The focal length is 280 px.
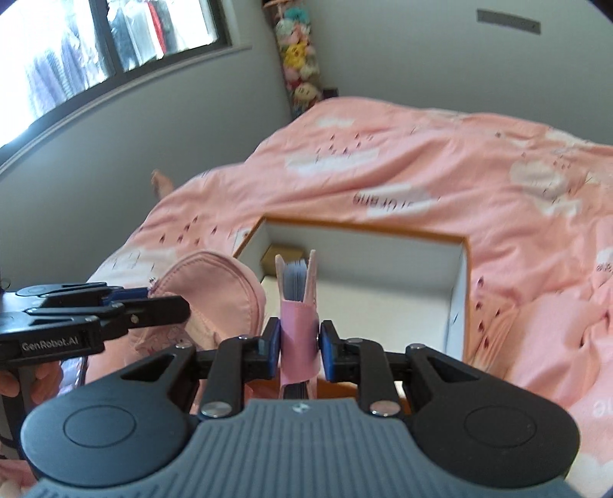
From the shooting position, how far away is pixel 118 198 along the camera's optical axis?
1222 mm

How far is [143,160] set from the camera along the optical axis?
127.3cm

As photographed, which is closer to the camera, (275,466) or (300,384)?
(275,466)

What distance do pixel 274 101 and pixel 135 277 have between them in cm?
195.0

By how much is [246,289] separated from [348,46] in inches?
84.98

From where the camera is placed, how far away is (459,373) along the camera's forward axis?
0.223 feet

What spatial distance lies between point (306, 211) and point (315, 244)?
0.151 meters

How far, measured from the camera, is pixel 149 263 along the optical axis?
45.3 centimetres

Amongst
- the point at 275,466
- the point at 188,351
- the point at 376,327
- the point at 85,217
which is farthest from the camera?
the point at 85,217

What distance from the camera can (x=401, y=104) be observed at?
178.1cm

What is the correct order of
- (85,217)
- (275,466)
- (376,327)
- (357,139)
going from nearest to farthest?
1. (275,466)
2. (376,327)
3. (357,139)
4. (85,217)

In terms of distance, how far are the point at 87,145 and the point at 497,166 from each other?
60.19 inches

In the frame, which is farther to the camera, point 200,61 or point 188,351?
point 200,61

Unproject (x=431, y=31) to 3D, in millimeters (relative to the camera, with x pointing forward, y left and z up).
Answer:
(1272, -847, 1464)

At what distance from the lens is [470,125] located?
74.5cm

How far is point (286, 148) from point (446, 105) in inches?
59.00

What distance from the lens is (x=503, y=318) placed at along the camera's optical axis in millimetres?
321

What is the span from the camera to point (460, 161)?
485mm

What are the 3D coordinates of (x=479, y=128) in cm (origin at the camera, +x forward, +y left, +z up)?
(71.5, -56.8, 41.4)

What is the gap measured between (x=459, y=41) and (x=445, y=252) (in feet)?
5.971

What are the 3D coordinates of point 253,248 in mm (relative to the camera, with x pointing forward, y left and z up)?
(420, 70, 14)

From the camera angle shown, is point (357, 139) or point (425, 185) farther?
point (357, 139)

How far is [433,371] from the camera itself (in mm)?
70
